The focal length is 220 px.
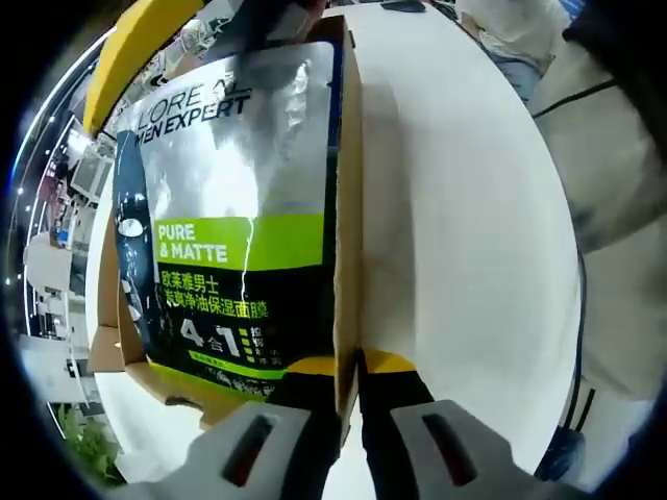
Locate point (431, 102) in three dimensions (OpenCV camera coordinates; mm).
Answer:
(83, -145, 163)

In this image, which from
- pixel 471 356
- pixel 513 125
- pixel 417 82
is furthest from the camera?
pixel 417 82

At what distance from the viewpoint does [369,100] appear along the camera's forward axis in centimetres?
17.7

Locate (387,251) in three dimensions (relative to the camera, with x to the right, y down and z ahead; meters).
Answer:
(0.028, -0.001, 0.146)

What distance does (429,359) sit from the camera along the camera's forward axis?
0.125m

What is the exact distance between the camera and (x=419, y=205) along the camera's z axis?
147mm

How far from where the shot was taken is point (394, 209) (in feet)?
0.493

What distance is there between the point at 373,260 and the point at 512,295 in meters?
0.105

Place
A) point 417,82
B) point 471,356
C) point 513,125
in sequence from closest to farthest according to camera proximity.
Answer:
1. point 471,356
2. point 513,125
3. point 417,82

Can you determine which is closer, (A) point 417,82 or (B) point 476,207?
(B) point 476,207

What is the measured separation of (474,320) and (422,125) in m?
0.161

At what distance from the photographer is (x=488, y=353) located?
0.383ft

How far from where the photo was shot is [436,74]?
171mm

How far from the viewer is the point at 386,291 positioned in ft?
0.463

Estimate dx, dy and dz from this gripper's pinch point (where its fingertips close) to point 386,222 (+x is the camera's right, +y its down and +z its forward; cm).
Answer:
(3.0, -7.2, 2.6)

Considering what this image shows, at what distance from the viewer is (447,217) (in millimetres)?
141

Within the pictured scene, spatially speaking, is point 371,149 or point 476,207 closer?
point 476,207

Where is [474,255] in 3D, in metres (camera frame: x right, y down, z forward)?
(0.088, 0.001, 0.132)

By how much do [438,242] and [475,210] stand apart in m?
0.039

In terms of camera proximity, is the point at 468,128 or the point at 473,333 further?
the point at 468,128

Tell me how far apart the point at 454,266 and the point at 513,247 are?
2.02 inches

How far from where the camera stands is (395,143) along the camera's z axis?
161 millimetres

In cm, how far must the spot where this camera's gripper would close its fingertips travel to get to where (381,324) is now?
2.9

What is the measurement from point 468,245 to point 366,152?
0.106m

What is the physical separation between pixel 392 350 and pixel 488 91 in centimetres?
27.6

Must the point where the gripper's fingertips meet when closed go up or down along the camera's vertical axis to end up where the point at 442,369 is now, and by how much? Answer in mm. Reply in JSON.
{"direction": "down", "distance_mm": 27}

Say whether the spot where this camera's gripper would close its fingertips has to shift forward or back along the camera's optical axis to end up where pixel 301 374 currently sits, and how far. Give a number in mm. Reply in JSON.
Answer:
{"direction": "back", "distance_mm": 47}
